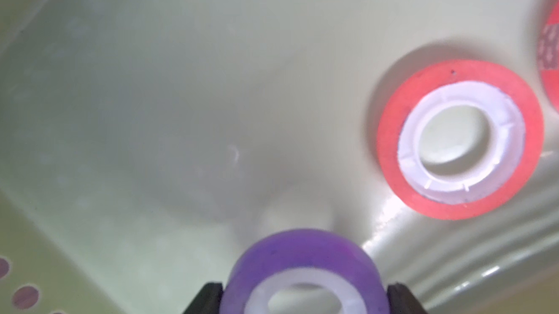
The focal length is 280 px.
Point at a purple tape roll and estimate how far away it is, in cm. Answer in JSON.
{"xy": [297, 257], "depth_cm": 8.0}
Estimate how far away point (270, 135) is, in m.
0.106
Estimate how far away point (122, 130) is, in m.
0.107
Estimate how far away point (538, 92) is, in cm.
9.8
